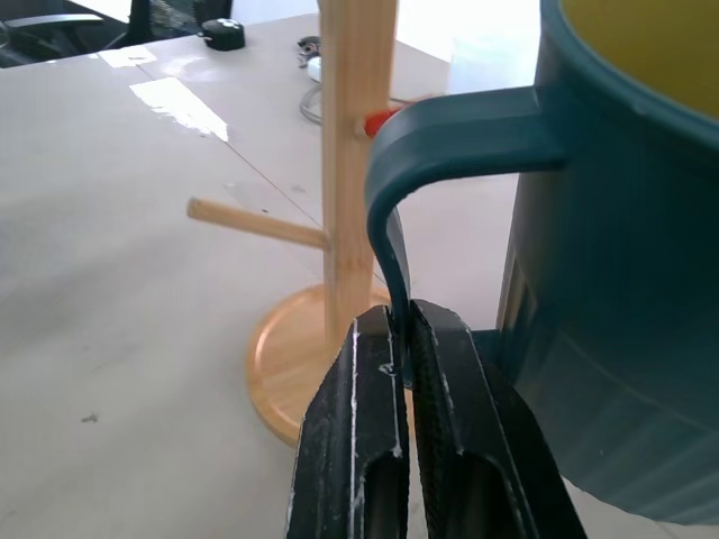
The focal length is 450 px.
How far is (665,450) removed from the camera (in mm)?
83

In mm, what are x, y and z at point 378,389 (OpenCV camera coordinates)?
(4, 18, 66)

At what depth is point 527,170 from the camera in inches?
2.56

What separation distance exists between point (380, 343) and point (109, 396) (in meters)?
0.24

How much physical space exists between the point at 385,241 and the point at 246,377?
0.20 meters

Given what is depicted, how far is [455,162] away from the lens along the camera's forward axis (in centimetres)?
6.5

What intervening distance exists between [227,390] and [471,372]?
220 mm

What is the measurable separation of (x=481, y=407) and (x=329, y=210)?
5.60 inches

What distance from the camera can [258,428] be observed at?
244 mm

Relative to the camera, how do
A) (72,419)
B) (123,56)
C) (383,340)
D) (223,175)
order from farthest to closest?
(123,56), (223,175), (72,419), (383,340)

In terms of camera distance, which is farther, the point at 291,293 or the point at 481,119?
the point at 291,293

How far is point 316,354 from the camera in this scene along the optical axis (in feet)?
0.87

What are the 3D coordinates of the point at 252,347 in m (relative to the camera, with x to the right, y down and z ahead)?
(-0.062, 0.048, 0.269)

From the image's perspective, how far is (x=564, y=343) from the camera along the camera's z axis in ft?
0.27

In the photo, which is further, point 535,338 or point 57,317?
point 57,317

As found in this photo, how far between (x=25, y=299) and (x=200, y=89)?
36.9 cm

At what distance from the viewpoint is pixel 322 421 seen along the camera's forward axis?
64 mm

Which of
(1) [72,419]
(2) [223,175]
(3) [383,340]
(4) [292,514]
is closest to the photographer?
(4) [292,514]

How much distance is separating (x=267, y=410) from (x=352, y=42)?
186 millimetres

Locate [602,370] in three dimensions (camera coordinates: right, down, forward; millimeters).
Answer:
(42, 17, 74)

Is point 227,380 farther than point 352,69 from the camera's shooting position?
Yes

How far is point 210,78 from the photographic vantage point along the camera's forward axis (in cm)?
59.4

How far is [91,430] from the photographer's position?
0.24 metres
